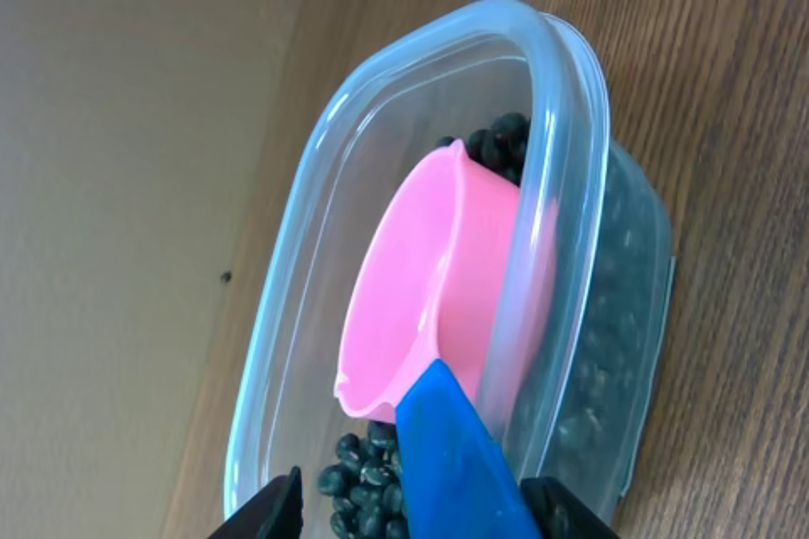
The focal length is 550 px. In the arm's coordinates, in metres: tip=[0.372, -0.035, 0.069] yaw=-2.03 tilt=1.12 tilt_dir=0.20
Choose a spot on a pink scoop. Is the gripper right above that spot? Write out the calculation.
Pink scoop: pixel (457, 277)
Where the gripper would land: (658, 504)
Error right in the picture: about 0.006 m (measured parallel to the ground, though from here the point appears left of the landing spot)
Error up in the picture: about 0.043 m
Picture right, in the arm's axes = (cos(yaw), sin(yaw)) = (cos(-2.03), sin(-2.03)) = (-0.443, -0.896)
Picture up, in the arm's axes = (-sin(yaw), cos(yaw)) = (0.896, -0.443)
Move = error right * picture right + error up * picture up = 0.006 * (-0.443, -0.896) + 0.043 * (0.896, -0.443) = (0.036, -0.024) m
Target = tip + move = (0.372, -0.035) + (0.036, -0.024) = (0.408, -0.059) m
Length of the move = sqrt(0.036^2 + (-0.024)^2) = 0.043 m
Lined up (within 0.02 m)? 0.043 >= 0.02, so no
